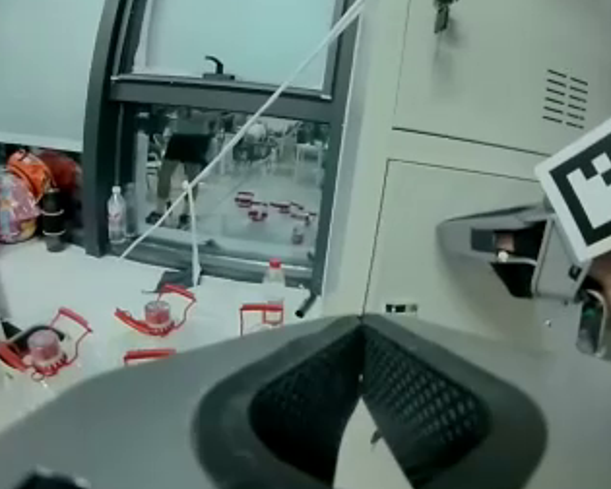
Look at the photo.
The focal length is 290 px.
What's the distance from my viewpoint to the spot at (321,70)?
90.2 centimeters
The spot at (528,257) is how far from the camera?
17.9 centimeters
Could you estimate how far the spot at (470,10) is from the camera?
20.5 centimeters
